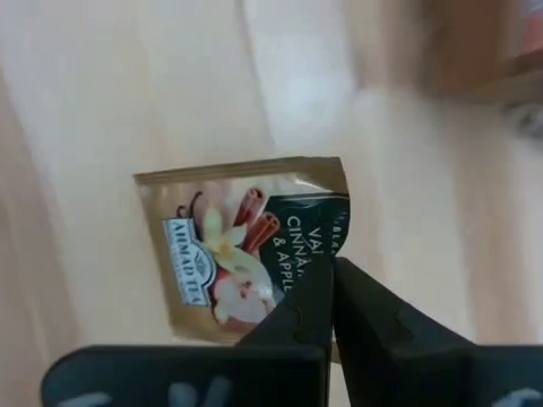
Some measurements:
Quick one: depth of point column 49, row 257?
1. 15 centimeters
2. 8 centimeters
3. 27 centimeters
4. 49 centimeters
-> 1.
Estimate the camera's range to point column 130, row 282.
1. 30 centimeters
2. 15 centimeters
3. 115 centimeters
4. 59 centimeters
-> 2.
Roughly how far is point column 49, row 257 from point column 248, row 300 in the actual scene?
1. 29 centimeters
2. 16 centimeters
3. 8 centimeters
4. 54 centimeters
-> 3.
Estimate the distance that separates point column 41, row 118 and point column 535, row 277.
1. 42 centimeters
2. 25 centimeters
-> 2.
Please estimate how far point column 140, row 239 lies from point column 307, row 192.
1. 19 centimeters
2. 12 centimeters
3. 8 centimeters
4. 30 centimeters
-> 3.
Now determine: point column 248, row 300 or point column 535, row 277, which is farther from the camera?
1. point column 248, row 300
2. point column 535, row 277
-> 2.
